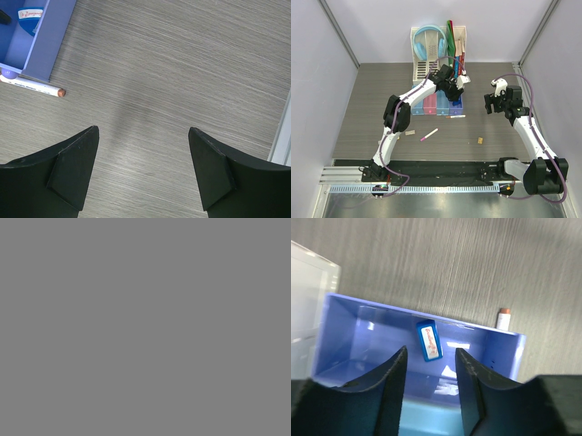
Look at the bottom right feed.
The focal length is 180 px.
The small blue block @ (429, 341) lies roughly 17 mm from the fingertips.
